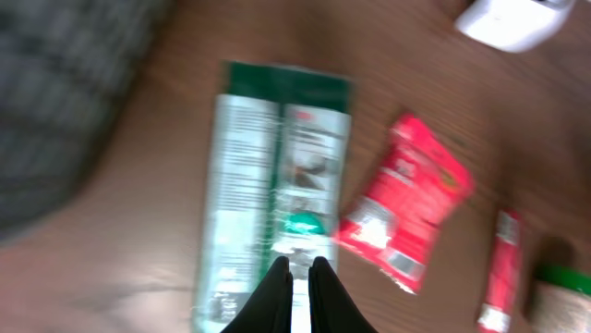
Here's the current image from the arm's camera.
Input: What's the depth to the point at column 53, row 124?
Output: about 21.8 cm
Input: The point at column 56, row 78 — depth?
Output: about 19.6 cm
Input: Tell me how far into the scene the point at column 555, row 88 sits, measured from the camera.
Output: about 40.3 cm
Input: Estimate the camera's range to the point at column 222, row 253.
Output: about 29.8 cm
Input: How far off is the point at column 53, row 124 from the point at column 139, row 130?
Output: about 8.4 cm
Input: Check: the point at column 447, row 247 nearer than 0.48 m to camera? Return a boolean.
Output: true
